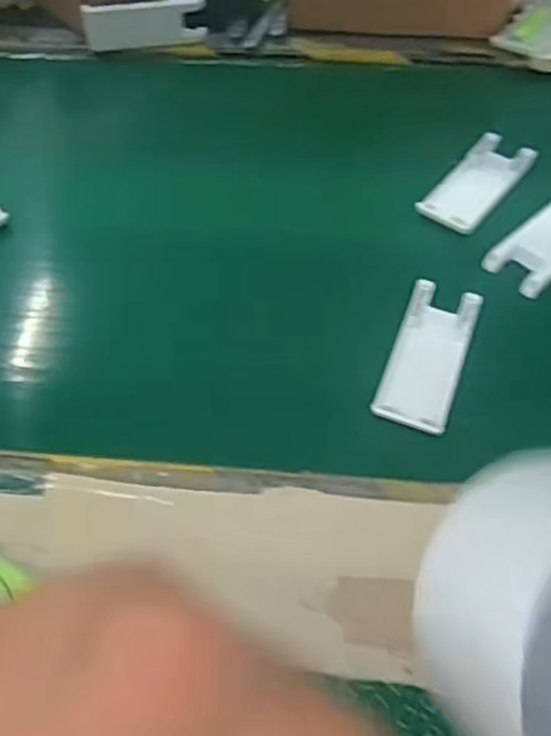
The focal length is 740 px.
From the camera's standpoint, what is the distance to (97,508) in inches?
14.50

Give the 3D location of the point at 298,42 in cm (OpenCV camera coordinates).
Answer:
(2.1, -29.6, 65.3)

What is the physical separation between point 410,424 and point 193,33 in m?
0.435

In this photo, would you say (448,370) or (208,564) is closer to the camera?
(208,564)

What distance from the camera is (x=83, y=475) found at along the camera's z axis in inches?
15.10

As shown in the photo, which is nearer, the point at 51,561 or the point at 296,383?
the point at 51,561

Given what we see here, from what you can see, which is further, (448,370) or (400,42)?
(400,42)

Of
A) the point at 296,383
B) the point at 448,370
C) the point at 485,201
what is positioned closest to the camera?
the point at 448,370

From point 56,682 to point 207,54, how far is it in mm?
645

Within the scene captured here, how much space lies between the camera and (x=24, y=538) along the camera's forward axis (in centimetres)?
35.4

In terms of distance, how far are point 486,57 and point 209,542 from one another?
19.94 inches

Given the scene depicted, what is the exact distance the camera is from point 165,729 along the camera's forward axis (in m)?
0.092

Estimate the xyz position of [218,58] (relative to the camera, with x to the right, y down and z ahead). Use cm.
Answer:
(-5.1, -27.9, 64.7)

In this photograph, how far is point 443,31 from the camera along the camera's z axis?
0.645 metres

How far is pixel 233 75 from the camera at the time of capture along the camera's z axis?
25.19 inches

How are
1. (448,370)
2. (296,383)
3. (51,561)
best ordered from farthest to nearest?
1. (296,383)
2. (448,370)
3. (51,561)

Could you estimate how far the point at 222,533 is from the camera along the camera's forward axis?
36.3 cm

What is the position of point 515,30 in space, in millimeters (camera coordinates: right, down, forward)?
(209, -294, 634)

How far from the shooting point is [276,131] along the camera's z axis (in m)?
0.625

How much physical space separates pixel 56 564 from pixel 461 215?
35.1 centimetres

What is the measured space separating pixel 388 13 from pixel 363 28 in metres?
0.025

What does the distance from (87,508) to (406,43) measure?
0.506 meters

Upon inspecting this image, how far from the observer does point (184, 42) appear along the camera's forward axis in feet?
2.133
